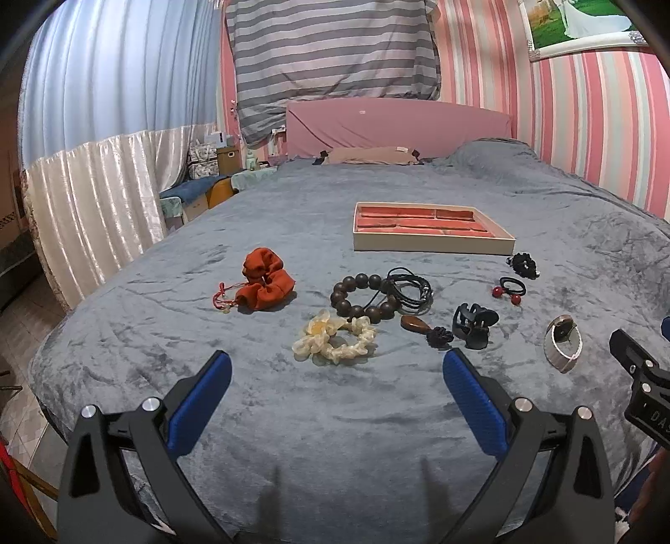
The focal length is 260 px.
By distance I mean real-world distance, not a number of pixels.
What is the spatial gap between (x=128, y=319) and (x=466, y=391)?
450mm

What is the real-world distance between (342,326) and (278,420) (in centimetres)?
12.7

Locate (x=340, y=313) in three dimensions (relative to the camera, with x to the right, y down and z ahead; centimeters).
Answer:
(0.6, 4.9, 32.3)

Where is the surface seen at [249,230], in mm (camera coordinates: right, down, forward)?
(-215, -110, 611)

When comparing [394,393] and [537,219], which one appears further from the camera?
[537,219]

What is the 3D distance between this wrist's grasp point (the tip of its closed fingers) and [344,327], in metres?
0.157

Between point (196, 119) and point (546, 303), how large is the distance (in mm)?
2625

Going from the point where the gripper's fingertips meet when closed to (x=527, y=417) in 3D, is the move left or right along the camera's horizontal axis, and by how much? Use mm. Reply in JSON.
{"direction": "right", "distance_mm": 59}

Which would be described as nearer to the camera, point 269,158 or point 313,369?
point 313,369

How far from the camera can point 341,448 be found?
0.171m

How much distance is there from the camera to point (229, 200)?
100.9 centimetres

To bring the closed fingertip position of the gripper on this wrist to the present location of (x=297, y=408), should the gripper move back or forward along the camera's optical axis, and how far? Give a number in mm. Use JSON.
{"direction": "forward", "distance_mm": 76}

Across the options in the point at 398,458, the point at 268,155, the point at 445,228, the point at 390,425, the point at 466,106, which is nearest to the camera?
the point at 398,458

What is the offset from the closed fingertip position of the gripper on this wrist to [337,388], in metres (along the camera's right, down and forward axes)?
(0.002, 0.072, 0.094)

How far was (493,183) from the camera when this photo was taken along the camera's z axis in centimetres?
109.4

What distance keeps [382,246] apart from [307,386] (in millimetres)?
309

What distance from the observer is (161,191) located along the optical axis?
170.6cm

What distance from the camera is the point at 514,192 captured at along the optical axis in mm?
896

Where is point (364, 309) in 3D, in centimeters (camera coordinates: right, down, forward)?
(3.5, 4.4, 31.8)

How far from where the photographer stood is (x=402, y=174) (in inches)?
48.98

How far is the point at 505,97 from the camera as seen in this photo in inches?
61.65

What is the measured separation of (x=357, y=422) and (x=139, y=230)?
1674mm

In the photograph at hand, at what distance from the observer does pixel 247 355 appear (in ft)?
0.864

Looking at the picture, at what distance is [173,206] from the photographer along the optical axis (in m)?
1.508

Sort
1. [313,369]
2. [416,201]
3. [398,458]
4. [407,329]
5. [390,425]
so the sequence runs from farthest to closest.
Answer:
[416,201] → [407,329] → [313,369] → [390,425] → [398,458]

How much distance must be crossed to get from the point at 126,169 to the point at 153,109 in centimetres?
61.1

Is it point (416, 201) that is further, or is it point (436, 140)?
point (436, 140)
